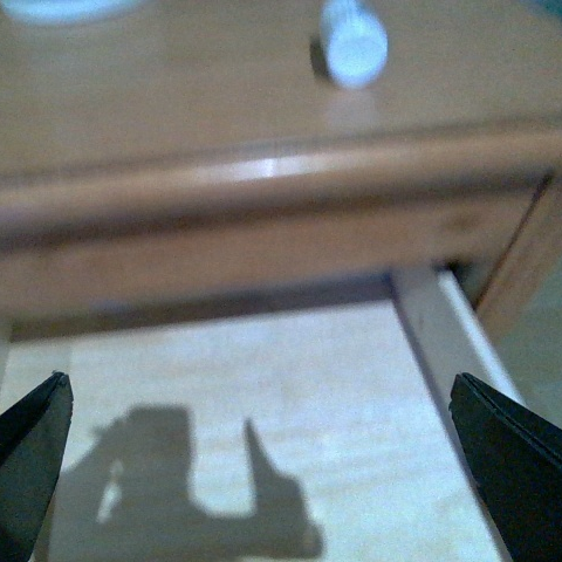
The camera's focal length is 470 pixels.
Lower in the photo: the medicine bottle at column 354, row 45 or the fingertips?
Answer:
The fingertips are lower in the photo.
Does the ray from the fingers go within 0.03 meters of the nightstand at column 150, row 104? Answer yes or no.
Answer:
no
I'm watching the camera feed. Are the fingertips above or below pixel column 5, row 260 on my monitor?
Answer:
The fingertips appear below pixel column 5, row 260 in the shot.
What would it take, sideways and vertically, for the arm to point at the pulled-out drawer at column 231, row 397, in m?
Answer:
Roughly 0.001 meters left and 0.162 meters down.
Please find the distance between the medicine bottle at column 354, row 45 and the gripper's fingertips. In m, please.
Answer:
That's about 0.180 meters.
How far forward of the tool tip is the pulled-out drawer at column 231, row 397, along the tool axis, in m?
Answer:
Around 0.169 meters to go.
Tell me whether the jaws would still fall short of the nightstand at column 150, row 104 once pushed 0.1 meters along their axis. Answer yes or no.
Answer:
yes
